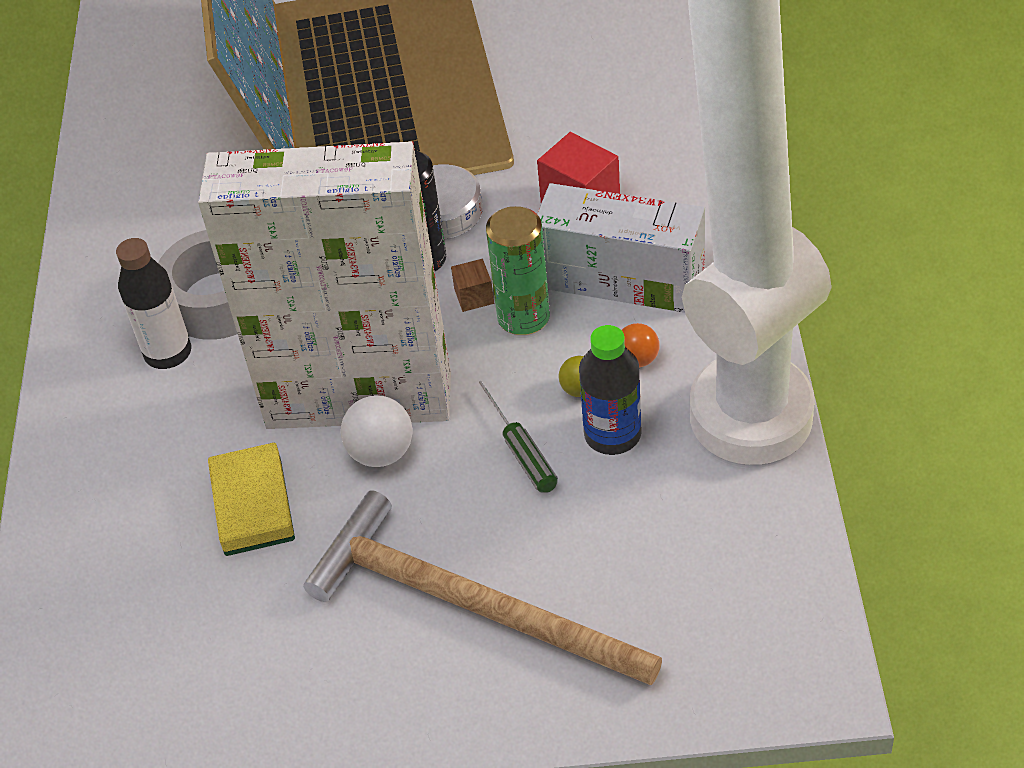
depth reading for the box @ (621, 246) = 5.5 feet
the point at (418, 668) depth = 4.9 feet
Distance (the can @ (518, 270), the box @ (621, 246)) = 0.4 feet
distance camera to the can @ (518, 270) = 5.4 feet
